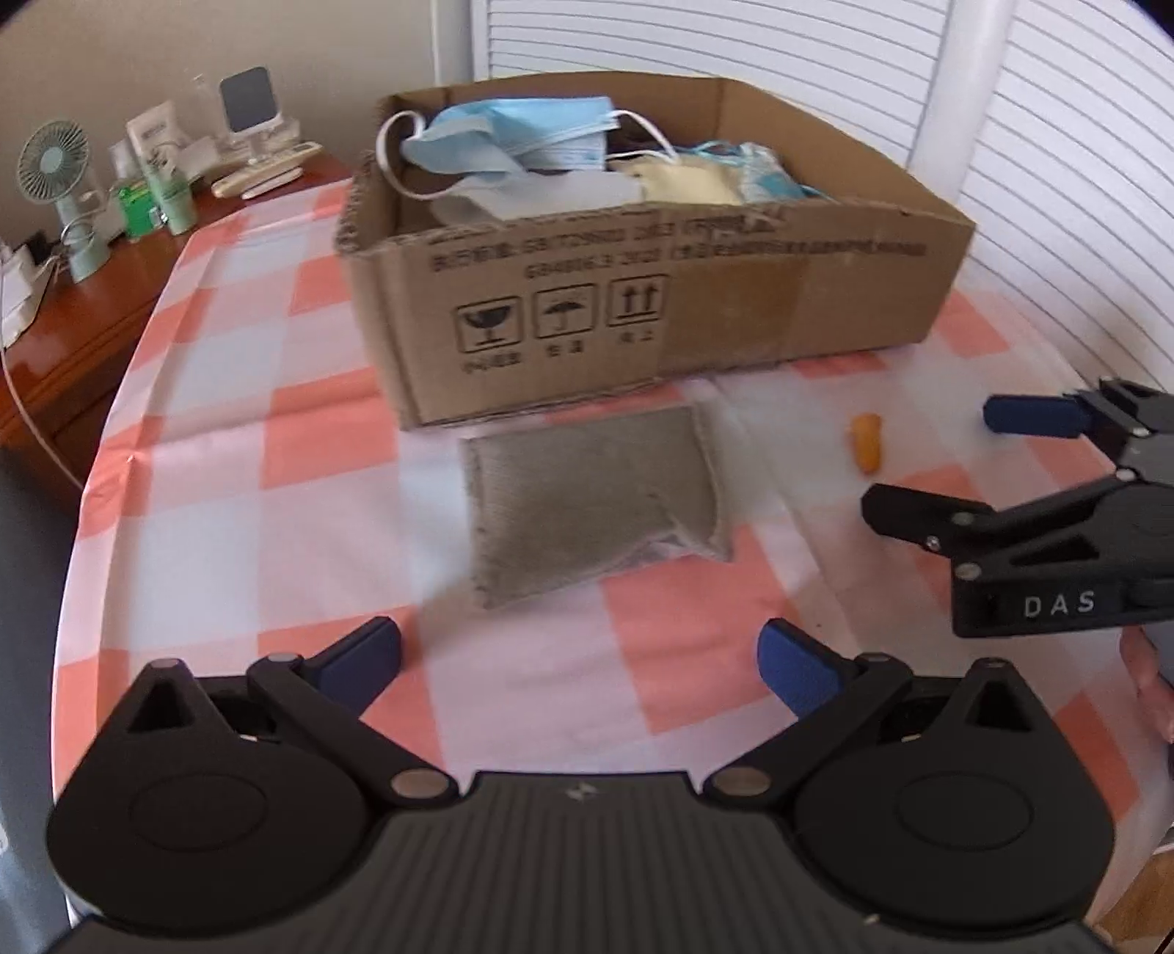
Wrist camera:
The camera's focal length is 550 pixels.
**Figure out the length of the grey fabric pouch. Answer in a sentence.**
Judging from the image, the grey fabric pouch is about 3.0 inches long.

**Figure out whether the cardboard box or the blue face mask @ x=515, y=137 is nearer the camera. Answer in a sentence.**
Of the blue face mask @ x=515, y=137 and the cardboard box, nearest the camera position is the cardboard box.

